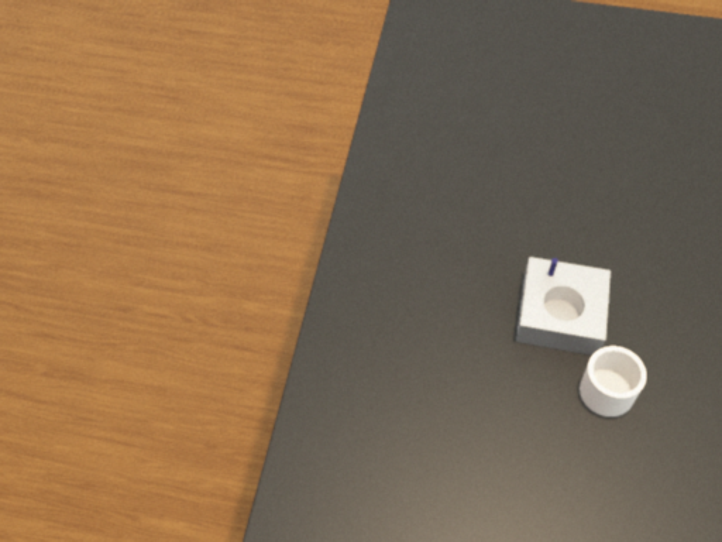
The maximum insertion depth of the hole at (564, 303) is 2.9cm.
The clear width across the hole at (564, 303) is 4.4cm.
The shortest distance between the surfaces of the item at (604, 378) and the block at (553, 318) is 1.4cm.
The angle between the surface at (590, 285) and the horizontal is 0 degrees.
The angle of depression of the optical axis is 56 degrees.
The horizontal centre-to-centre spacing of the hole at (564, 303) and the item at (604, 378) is 9.5cm.
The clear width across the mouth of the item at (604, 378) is 4.8cm.
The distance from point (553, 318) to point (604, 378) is 8.2cm.
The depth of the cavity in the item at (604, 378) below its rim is 4.2cm.
